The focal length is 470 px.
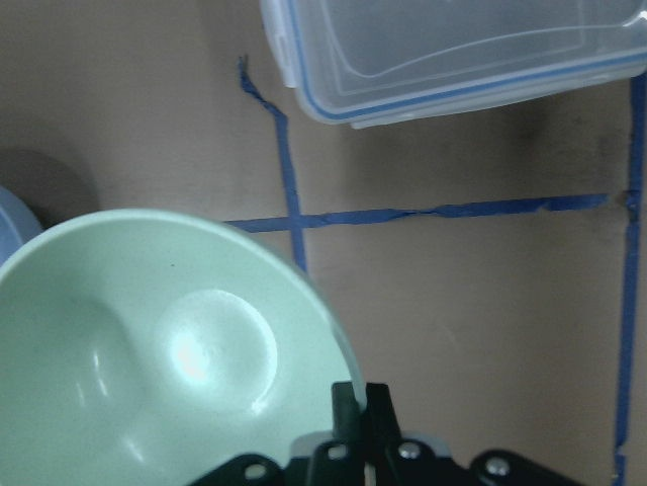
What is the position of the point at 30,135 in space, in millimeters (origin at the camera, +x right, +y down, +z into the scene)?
(-226, -79, 351)

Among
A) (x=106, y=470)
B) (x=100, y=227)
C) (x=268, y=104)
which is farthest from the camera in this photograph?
(x=268, y=104)

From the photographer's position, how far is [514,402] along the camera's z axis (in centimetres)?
36.1

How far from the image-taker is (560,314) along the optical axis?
340 millimetres

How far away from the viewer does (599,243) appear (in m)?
0.325

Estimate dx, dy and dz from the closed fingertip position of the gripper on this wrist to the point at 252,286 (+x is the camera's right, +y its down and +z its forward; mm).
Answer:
(-40, -43, 15)

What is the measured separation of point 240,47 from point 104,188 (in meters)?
0.149

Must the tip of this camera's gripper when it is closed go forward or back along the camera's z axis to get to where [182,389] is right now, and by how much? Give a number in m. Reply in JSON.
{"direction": "forward", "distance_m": 0.038}

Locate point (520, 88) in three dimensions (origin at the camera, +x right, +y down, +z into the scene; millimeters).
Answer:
(97, -77, 239)

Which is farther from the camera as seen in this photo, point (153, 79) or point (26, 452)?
point (153, 79)

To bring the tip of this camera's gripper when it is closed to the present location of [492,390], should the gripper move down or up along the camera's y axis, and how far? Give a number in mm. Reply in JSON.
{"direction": "down", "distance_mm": 56}

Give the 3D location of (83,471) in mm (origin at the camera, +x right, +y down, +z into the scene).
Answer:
(-94, 88, 177)

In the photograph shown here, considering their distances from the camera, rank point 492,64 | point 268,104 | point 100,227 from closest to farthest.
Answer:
point 100,227, point 492,64, point 268,104

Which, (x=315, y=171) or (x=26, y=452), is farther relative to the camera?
(x=315, y=171)

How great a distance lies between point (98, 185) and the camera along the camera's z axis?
0.356 metres

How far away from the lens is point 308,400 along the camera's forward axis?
0.176 metres

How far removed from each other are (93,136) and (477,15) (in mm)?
282

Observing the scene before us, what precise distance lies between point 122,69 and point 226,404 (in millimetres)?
255

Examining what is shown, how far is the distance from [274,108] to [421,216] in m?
0.128

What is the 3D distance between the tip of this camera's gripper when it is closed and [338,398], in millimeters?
20

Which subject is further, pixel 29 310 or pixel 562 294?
pixel 562 294

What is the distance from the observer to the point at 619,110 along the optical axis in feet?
0.996

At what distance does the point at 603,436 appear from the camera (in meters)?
0.361

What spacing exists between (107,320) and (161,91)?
20.4 centimetres

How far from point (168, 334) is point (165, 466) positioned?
54 mm

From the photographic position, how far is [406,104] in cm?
24.5

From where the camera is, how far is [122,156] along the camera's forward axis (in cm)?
34.8
